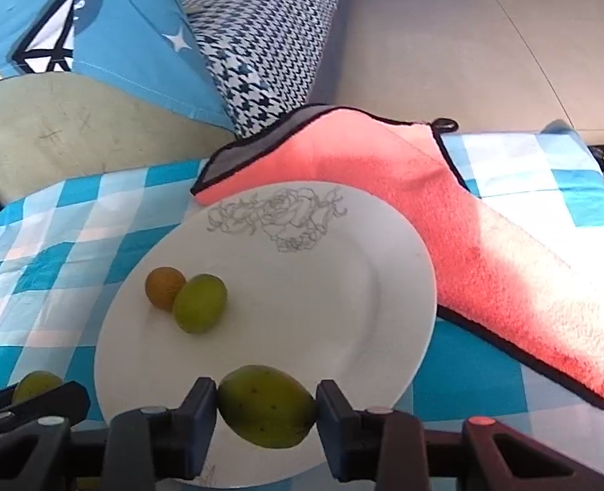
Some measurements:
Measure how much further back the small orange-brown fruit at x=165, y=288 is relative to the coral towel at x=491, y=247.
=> 4.7 cm.
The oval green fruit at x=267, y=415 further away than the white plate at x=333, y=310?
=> Nope.
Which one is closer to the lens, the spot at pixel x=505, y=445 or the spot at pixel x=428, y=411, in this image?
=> The spot at pixel x=505, y=445.
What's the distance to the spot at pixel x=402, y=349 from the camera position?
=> 21.3 cm.
